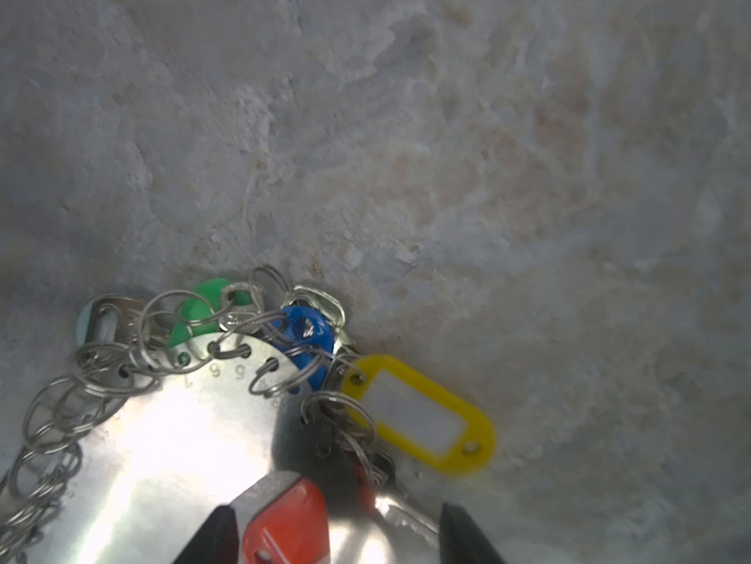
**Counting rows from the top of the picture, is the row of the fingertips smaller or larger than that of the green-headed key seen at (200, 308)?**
Larger

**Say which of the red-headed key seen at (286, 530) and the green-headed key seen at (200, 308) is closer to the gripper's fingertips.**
The red-headed key

